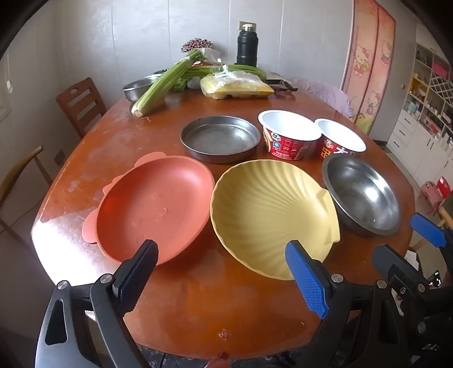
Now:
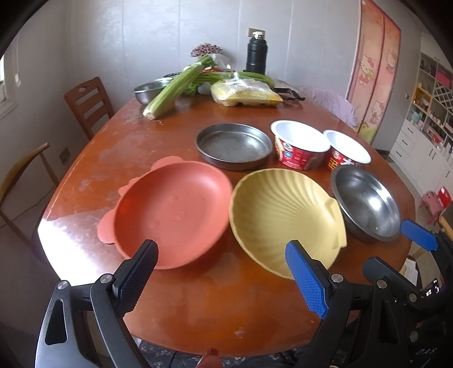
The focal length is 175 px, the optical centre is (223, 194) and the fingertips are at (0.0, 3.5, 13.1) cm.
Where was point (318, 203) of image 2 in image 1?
[309, 195]
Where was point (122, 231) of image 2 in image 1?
[104, 230]
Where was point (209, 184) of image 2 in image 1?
[191, 179]
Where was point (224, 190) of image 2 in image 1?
[206, 184]
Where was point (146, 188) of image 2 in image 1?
[129, 186]
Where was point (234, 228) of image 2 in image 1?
[214, 224]
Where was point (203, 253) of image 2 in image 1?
[181, 251]
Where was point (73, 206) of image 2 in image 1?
[62, 207]
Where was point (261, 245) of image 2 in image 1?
[245, 242]
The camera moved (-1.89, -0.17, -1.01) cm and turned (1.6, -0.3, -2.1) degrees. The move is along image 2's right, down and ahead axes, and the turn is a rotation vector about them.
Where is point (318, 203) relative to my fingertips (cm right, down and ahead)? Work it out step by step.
In image 1: (309, 195)
Lens distortion: too large to triangulate
Depth by eye ≈ 21.2 cm
Right of the camera ≈ 12.9 cm
Down from the camera ≈ 1.3 cm
From the fingertips = (right, down, depth) - fingertips = (12.9, 1.3, 21.2) - (0.0, 3.5, 13.1) = (12.9, -2.2, 8.1) cm
Between the fingers? no
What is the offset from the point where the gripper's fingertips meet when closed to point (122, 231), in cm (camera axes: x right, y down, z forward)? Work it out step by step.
In image 1: (104, 230)
Lens distortion: too large to triangulate
Depth by eye ≈ 16.8 cm
Right of the camera ≈ -11.2 cm
Down from the camera ≈ 4.1 cm
From the fingertips = (right, down, depth) - fingertips = (-11.2, 4.1, 16.8) - (0.0, 3.5, 13.1) = (-11.2, 0.6, 3.7) cm
Between the fingers? no
